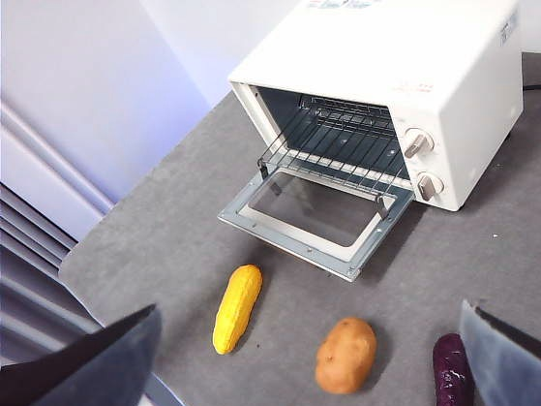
The eggplant, left of the hand or right of it?
right
Should the end effector go left or right so it's aligned with the potato?
right
Distance from the jaw tips to the eggplant along the approach axis?
23.7 cm
